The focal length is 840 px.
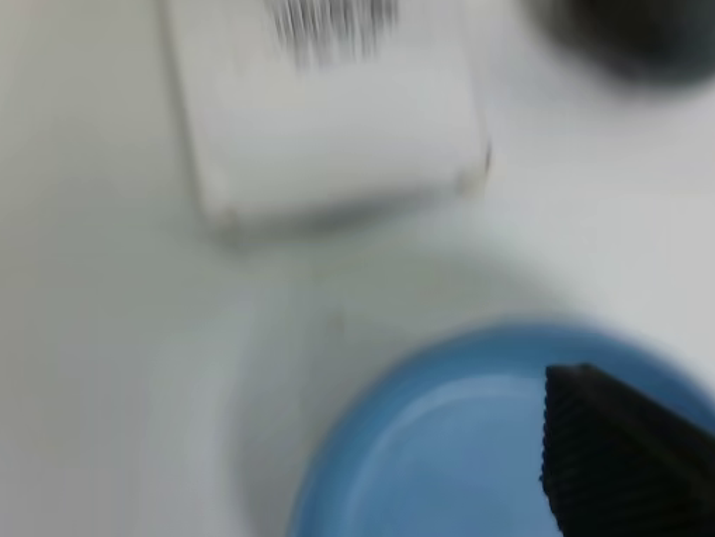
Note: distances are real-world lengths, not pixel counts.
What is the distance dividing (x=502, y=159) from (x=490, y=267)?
1.30 inches

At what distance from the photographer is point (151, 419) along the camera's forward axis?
0.253m

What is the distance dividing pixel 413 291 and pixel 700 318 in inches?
3.20

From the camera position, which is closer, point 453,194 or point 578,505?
point 578,505

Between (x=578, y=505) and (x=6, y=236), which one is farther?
(x=6, y=236)

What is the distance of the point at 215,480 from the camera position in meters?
0.249

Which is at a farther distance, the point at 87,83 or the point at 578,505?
the point at 87,83

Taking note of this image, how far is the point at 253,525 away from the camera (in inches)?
9.68

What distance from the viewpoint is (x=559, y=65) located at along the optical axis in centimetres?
26.3

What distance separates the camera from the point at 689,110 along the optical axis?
0.257 metres

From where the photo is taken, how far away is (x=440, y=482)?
23.7cm

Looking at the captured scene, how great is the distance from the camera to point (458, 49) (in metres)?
0.258

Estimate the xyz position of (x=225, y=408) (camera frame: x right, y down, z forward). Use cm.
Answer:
(-4.0, 4.2, 25.3)

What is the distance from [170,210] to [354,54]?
2.89 inches

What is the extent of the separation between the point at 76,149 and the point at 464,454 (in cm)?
15.0

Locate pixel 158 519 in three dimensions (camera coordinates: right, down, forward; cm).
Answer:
(-5.9, 7.4, 24.8)

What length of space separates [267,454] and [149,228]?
0.256 feet

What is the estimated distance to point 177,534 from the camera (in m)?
0.247

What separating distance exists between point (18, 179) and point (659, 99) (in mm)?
197

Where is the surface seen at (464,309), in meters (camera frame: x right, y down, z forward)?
(0.032, 0.012, 0.253)

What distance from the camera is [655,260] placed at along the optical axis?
25.0 centimetres
